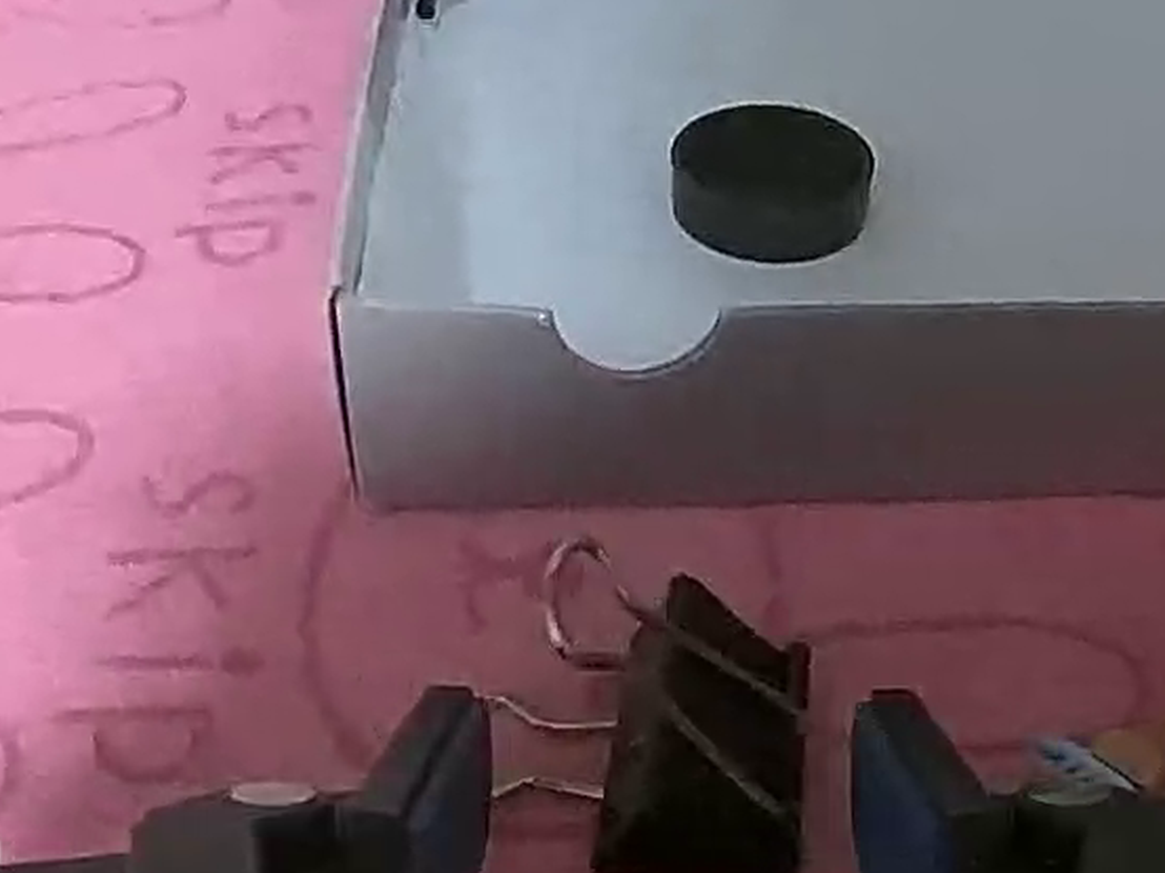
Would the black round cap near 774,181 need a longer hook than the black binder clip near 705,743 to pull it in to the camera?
yes
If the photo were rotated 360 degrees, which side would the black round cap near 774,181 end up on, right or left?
right
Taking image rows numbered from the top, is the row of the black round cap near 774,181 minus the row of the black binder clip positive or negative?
negative
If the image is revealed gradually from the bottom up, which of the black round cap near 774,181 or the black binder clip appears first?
the black binder clip
